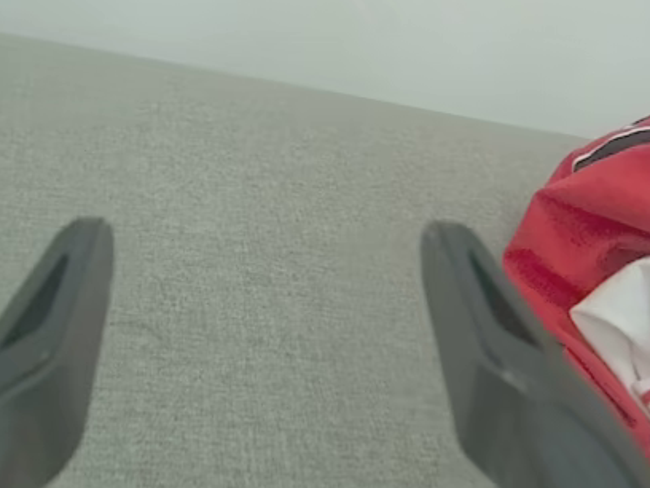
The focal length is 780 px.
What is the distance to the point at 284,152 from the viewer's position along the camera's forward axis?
1.251 feet

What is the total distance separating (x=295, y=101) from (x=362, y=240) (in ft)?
0.481

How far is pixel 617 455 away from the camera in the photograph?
7.6cm

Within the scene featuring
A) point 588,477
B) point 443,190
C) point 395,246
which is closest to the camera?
point 588,477

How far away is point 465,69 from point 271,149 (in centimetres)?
36.6

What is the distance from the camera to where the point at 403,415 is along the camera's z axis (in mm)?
259

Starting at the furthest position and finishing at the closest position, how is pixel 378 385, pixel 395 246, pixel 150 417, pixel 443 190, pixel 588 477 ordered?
1. pixel 443 190
2. pixel 395 246
3. pixel 378 385
4. pixel 150 417
5. pixel 588 477

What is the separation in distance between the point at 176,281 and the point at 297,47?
0.417 metres

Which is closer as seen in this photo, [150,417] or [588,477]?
[588,477]

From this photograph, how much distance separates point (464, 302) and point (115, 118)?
0.298 metres

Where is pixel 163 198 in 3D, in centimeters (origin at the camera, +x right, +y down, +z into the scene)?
(-6.7, -1.9, 31.5)

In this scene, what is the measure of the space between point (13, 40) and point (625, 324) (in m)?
0.339

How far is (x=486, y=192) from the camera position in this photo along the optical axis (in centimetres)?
41.0

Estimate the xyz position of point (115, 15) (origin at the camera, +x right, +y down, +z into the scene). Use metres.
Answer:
(-0.169, -0.186, 0.601)

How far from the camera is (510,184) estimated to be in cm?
42.7

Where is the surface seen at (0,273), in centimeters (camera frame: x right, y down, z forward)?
(-11.1, 1.0, 25.3)

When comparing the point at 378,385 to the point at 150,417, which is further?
the point at 378,385

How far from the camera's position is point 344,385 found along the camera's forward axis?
26.2 centimetres

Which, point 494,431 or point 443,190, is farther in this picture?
point 443,190

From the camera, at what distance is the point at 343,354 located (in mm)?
273

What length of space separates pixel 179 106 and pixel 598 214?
21.1 cm

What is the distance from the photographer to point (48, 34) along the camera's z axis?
0.598 meters

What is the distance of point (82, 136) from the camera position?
33.8cm
